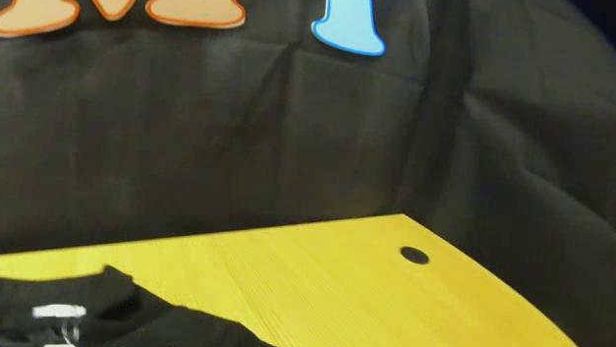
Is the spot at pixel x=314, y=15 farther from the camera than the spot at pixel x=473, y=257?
No.
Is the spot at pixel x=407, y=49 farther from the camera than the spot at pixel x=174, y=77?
Yes.
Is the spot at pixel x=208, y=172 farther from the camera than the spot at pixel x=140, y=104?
Yes.
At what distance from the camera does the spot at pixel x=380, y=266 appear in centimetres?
~43.9 cm.
